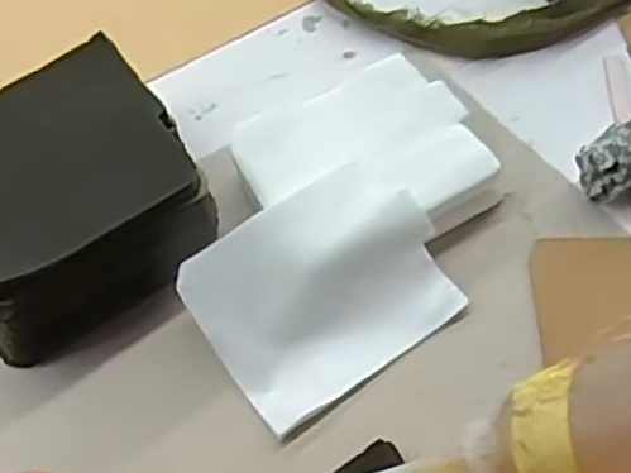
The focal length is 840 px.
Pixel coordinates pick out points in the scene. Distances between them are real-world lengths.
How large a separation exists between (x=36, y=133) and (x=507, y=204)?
26.9 centimetres

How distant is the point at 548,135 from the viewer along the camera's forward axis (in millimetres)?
521

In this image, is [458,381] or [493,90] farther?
[493,90]

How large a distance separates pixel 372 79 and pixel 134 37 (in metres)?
0.195

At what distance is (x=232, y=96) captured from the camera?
55.2 centimetres

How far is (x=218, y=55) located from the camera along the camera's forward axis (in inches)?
22.81

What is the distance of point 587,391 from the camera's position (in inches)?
12.00

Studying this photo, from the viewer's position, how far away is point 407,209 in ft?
1.477

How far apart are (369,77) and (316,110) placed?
0.040 metres

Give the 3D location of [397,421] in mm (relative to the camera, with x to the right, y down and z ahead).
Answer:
(40, 91, 413)

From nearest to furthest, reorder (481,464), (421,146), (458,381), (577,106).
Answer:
(481,464) < (458,381) < (421,146) < (577,106)

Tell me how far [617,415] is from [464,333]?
0.487 ft

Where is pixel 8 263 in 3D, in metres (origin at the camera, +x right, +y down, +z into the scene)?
(-0.150, 0.013, 0.405)

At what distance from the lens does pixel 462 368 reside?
427 millimetres

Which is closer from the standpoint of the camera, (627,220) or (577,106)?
(627,220)

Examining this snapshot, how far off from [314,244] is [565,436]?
179 mm

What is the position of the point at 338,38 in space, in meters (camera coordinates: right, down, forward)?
(0.016, -0.136, 0.577)

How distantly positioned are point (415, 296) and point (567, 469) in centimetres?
15.6

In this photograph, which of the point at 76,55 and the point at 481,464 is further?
the point at 76,55

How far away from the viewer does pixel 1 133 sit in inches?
17.77

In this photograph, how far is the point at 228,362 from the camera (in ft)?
1.409

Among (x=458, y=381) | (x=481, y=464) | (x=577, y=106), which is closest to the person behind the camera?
(x=481, y=464)

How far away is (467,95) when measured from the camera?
21.21 inches
